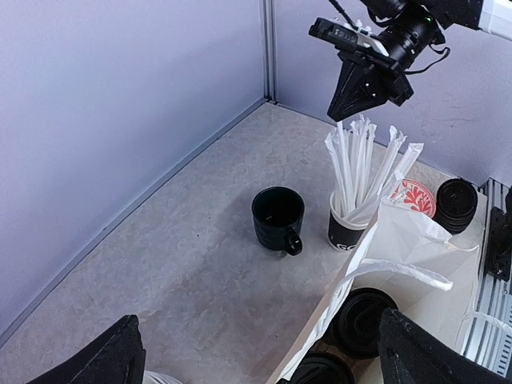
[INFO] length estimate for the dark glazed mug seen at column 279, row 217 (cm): 11.5
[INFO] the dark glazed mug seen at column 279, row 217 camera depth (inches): 21.4
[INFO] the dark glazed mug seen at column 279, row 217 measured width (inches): 3.1
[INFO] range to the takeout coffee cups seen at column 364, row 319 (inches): 11.5
